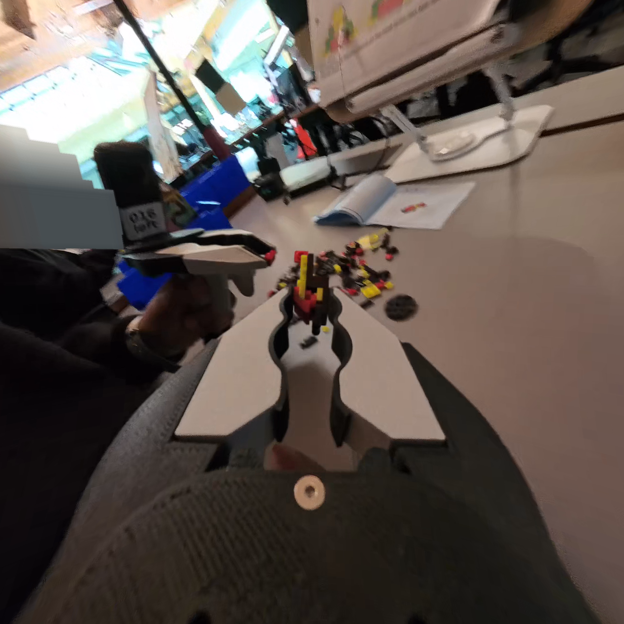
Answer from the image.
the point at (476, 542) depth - 4.4 cm.
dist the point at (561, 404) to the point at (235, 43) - 702.3 cm.
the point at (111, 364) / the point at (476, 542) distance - 33.3 cm.
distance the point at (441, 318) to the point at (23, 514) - 32.4 cm.
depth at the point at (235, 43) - 483.0 cm.
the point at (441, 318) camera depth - 24.3 cm.
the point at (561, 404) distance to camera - 16.3 cm.
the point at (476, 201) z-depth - 33.2 cm.
